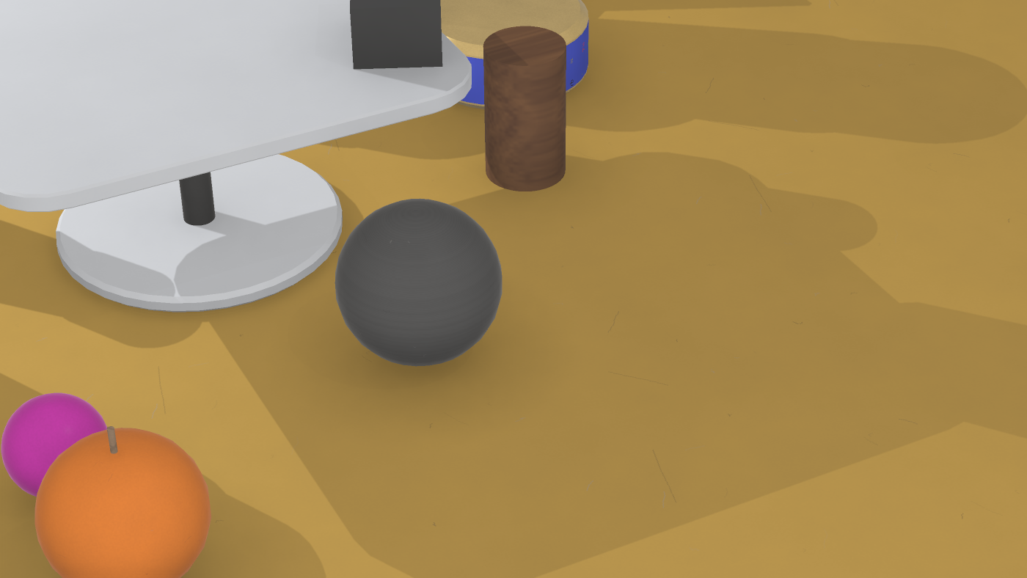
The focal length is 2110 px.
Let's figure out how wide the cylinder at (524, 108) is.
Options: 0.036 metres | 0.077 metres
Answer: 0.036 metres
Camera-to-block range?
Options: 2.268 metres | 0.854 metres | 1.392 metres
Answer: 0.854 metres
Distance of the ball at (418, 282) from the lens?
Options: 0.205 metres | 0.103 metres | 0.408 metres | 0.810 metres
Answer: 0.810 metres
